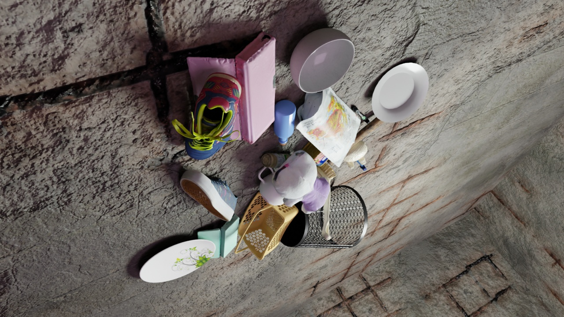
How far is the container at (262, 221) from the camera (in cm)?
119.9
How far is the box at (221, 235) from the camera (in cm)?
125.5
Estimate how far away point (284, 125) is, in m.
0.92
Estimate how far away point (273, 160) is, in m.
1.05
